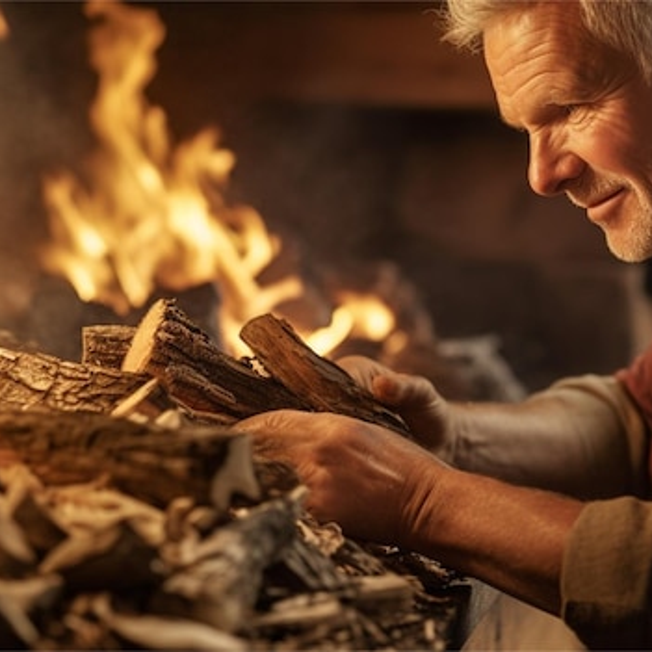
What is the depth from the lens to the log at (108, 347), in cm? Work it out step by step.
Edges: (81, 332), (135, 332)
Actual span across the view ≈ 9.7 cm
Apparent span = 135 − 81 = 54 px
Focal length ≈ 1300 px
Distance = focal length × actual span ÷ apparent span = 1300 × 9.7 ÷ 54 = 233.5 cm
